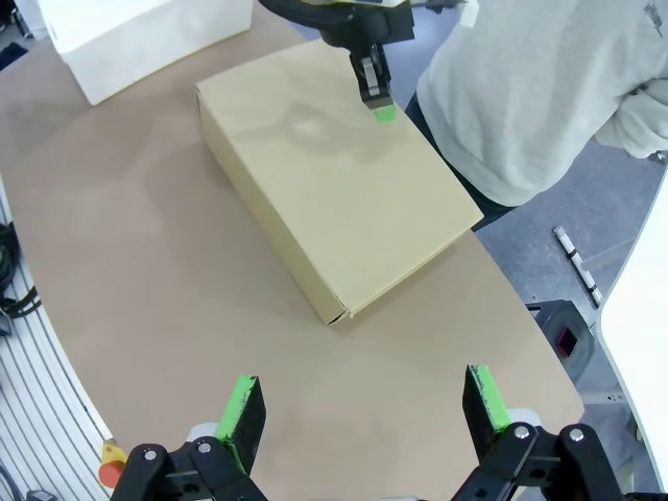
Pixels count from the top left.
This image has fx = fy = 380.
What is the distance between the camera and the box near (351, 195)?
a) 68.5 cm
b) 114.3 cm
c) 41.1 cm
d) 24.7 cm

c) 41.1 cm

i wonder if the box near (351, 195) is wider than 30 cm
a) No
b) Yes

a) No

